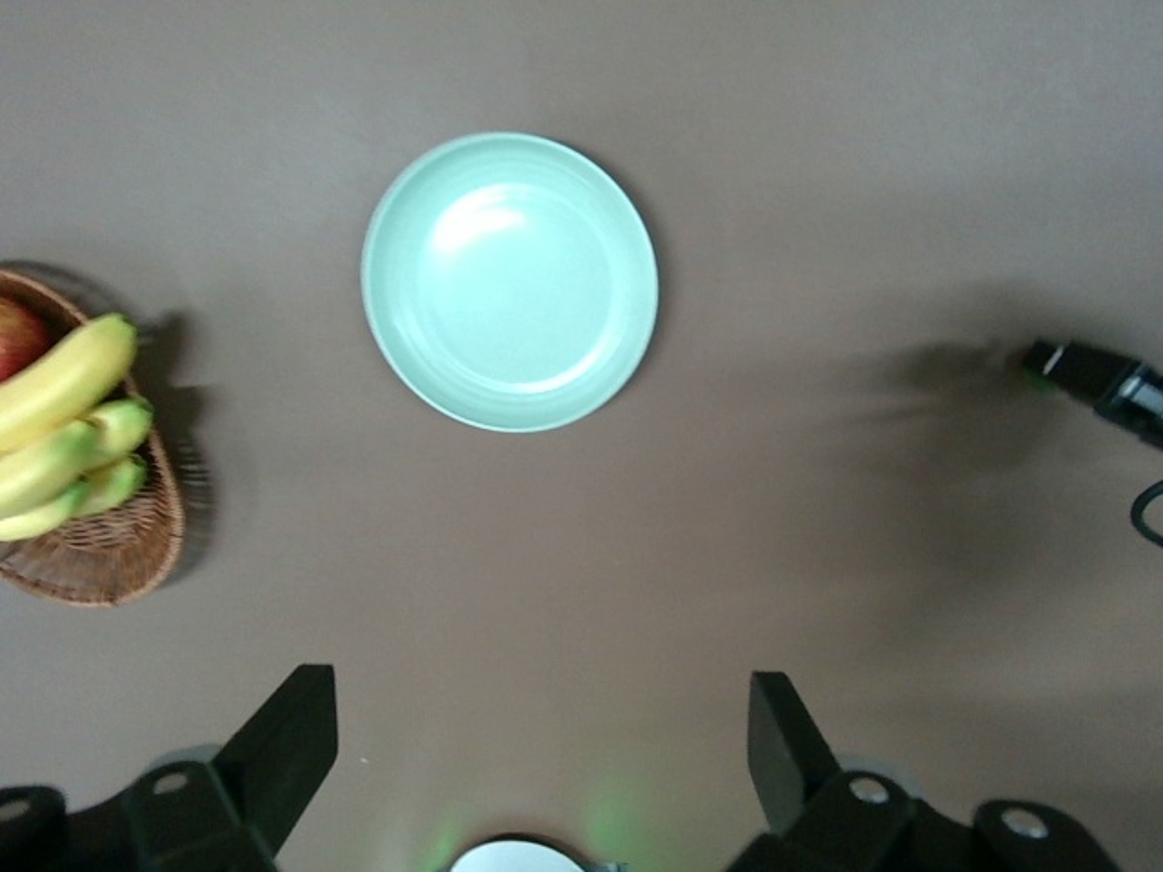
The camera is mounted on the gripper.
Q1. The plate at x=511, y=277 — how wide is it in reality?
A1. 20.0 cm

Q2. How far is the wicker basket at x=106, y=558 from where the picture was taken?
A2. 59.0 cm

